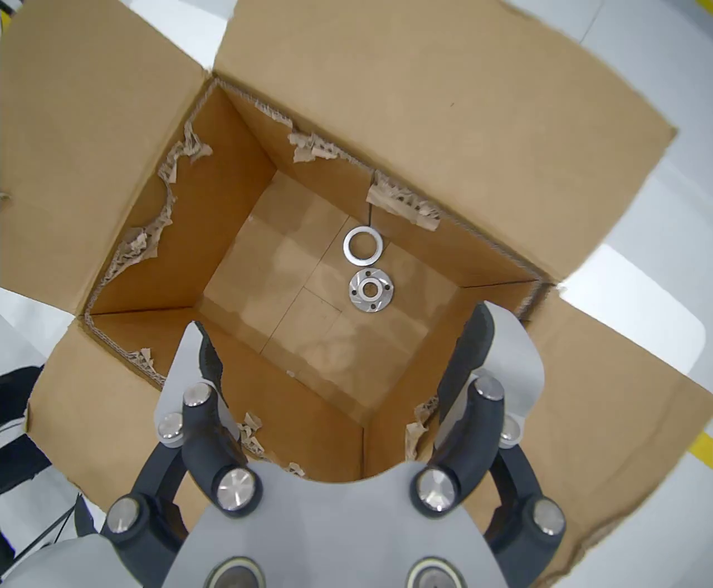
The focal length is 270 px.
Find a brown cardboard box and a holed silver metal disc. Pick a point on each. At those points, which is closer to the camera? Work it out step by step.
Brown cardboard box: at (508, 131), depth ≈ 16.7 cm
Holed silver metal disc: at (370, 287), depth ≈ 34.9 cm
Compare the depths: 16.7 < 34.9
Closer: brown cardboard box
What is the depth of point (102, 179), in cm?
19.6
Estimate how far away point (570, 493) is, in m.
0.166
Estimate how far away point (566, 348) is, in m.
0.172
